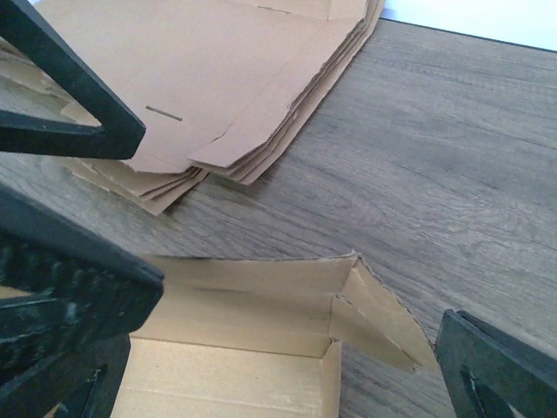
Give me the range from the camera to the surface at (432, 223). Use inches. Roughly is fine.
roughly 12 inches

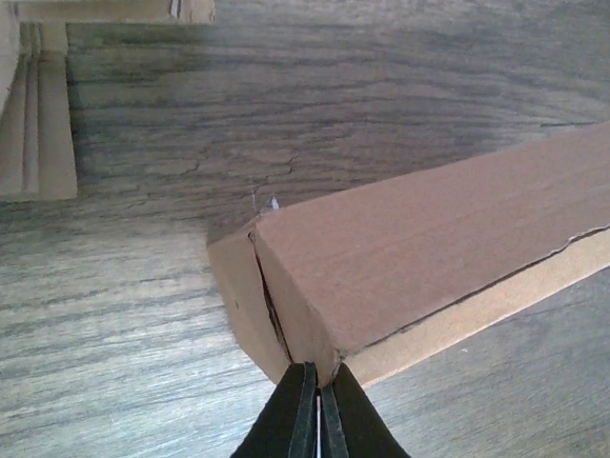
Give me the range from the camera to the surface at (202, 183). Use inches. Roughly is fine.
roughly 7 inches

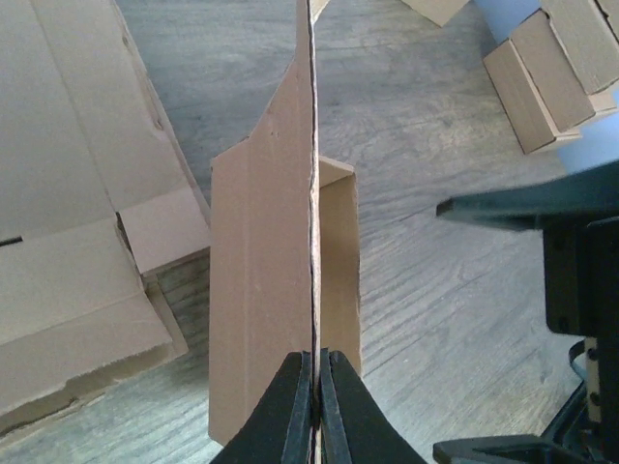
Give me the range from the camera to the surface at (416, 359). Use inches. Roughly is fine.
roughly 15 inches

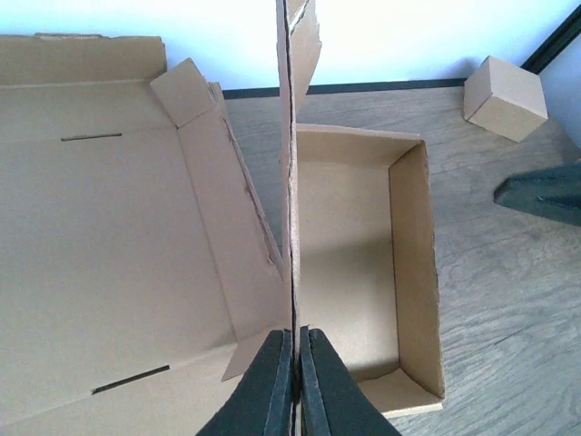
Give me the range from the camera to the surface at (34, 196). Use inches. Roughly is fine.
roughly 13 inches

